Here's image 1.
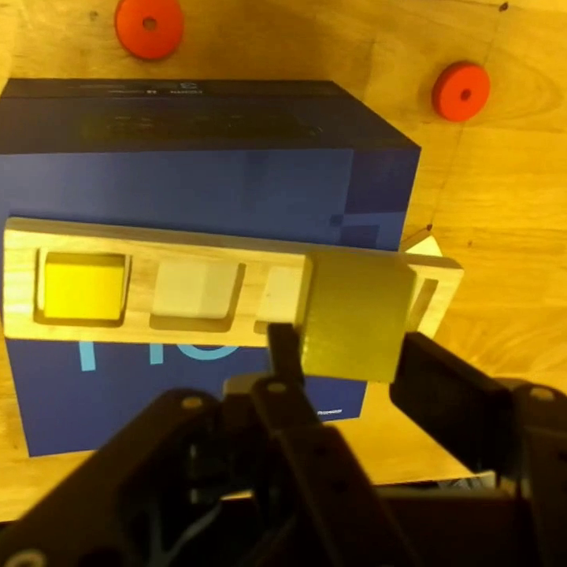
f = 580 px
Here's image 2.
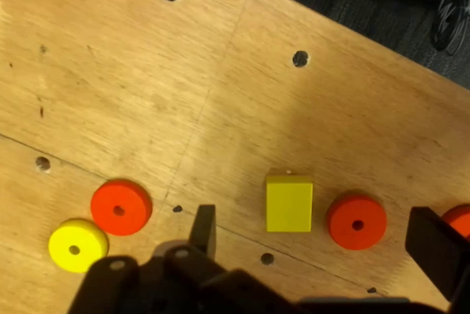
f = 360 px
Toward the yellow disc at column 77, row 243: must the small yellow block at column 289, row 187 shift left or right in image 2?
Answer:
left
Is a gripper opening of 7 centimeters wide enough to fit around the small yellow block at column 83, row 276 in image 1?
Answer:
Yes.
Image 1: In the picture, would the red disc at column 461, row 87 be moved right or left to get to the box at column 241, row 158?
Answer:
left
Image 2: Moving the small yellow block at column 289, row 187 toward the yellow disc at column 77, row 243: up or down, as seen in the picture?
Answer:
down
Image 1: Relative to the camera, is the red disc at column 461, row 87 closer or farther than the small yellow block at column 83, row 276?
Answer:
farther
